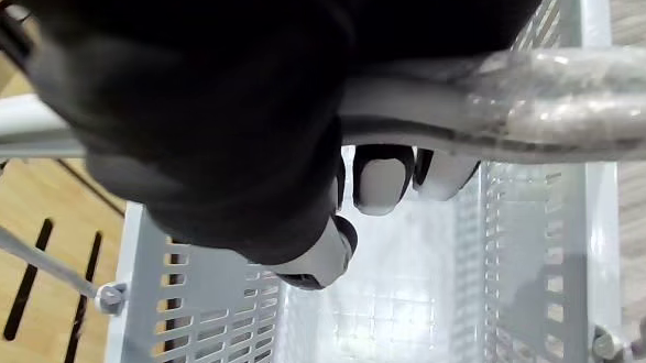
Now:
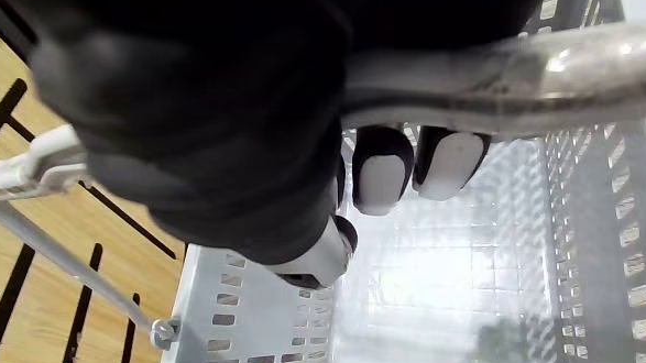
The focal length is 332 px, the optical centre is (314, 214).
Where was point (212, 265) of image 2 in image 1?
hidden
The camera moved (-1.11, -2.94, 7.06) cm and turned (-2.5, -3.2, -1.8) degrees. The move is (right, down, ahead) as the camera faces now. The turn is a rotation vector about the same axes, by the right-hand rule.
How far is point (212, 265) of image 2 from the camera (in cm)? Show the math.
In image 1: hidden, so can't triangulate
Estimated depth ≈ 22.5 cm
